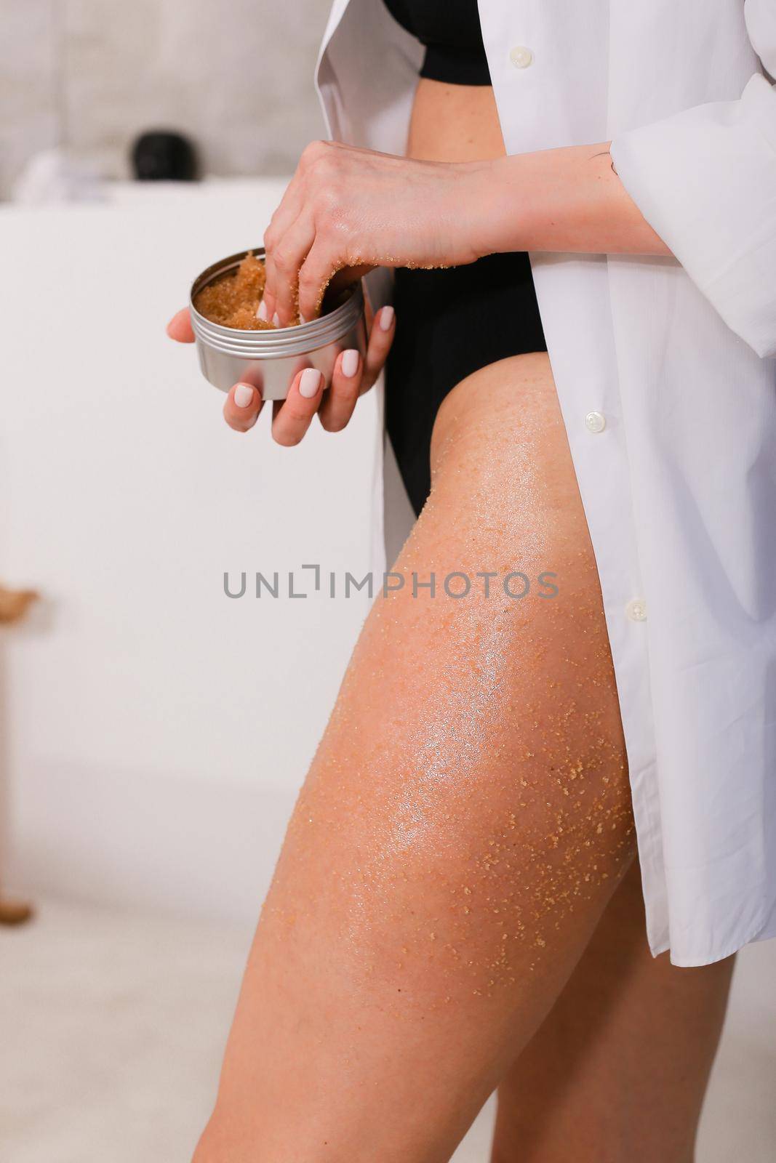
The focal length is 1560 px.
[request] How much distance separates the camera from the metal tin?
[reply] 760mm
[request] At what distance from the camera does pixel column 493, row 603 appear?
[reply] 685mm
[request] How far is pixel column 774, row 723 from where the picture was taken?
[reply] 723mm
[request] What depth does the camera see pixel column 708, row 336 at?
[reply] 709mm
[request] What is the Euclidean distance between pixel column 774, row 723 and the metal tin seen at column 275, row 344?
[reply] 299mm
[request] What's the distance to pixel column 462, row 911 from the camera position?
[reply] 679mm
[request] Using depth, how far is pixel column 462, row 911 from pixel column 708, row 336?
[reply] 281mm
